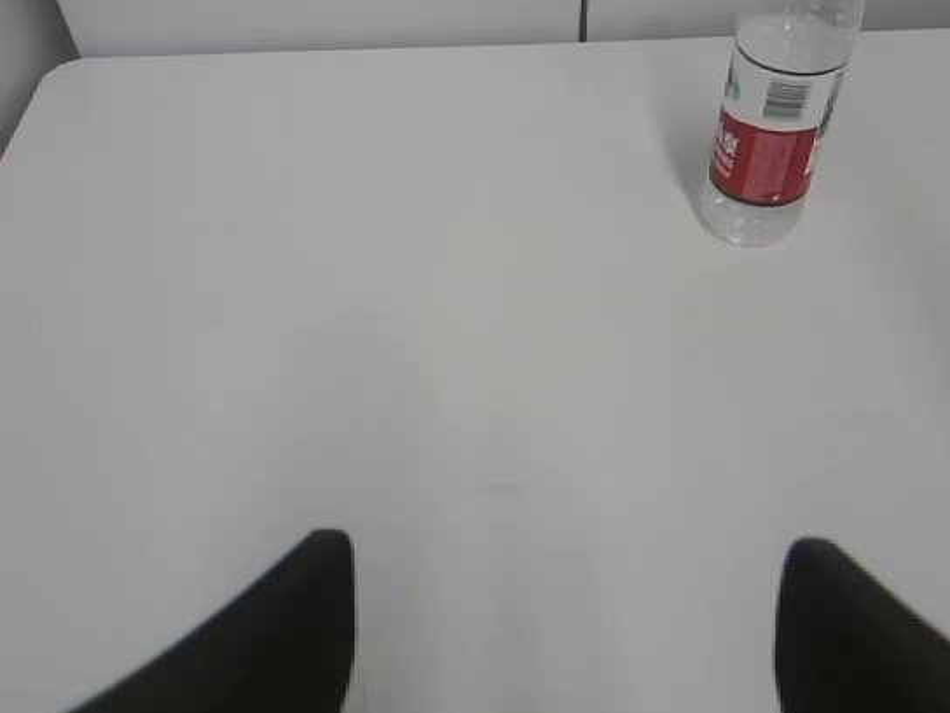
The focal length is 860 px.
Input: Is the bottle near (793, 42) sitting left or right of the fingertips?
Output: Right.
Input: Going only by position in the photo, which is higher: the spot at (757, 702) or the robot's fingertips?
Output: The robot's fingertips.
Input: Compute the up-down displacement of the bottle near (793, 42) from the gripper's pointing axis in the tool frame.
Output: 5.9 centimeters up.
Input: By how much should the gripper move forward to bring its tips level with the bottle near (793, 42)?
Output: 36.7 centimeters.
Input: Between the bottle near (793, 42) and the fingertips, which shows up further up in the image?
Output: The bottle near (793, 42).
